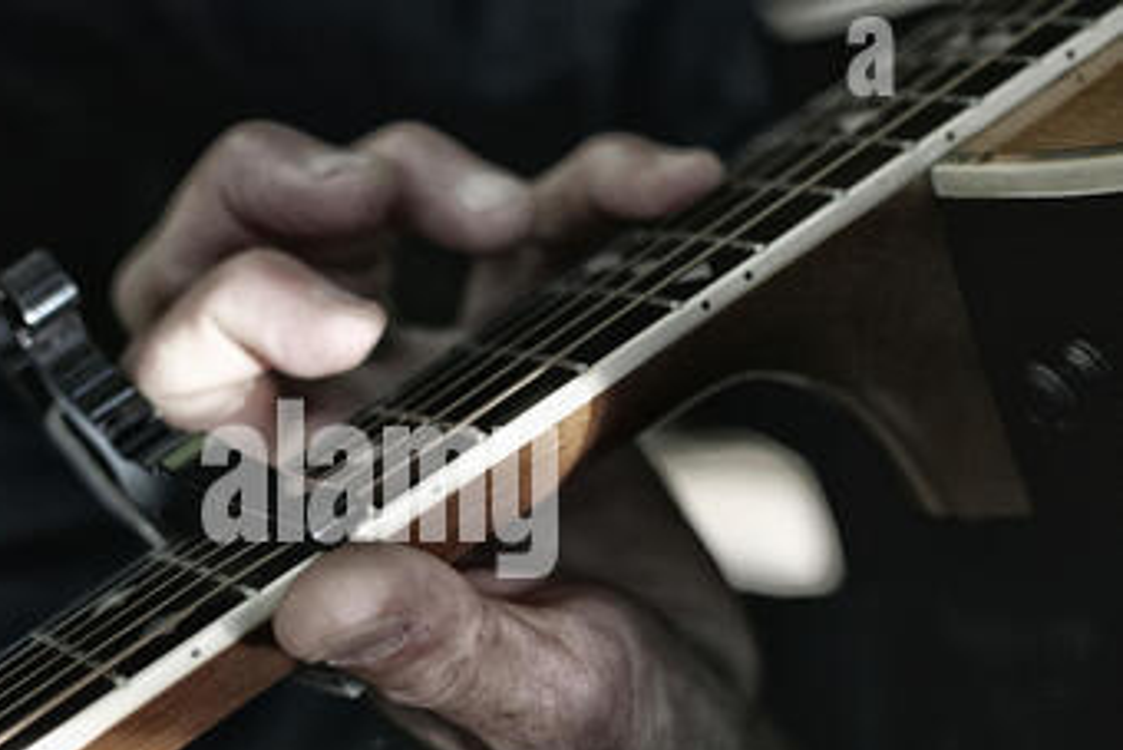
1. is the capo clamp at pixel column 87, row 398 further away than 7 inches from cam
yes
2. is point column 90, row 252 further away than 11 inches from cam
yes
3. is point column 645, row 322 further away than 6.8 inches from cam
yes
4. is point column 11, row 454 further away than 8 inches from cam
yes
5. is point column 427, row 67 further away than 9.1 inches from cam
yes
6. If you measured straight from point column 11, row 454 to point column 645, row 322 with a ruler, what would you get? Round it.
0.16 meters
